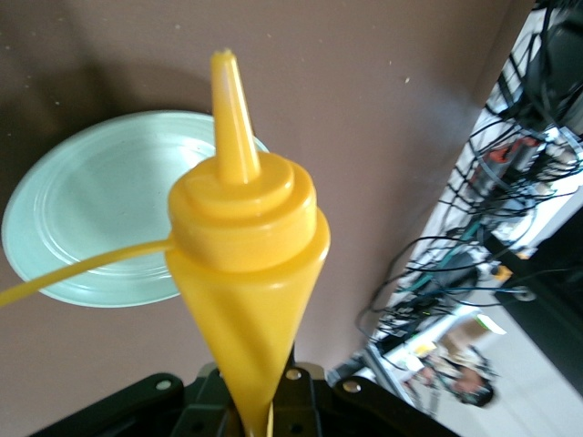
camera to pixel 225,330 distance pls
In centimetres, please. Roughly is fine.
9 centimetres
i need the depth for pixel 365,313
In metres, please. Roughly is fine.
0.84 metres
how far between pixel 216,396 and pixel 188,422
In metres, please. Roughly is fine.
0.02 metres
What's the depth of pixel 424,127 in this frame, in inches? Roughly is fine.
16 inches
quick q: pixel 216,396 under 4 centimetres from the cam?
no
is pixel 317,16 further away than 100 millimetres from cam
yes
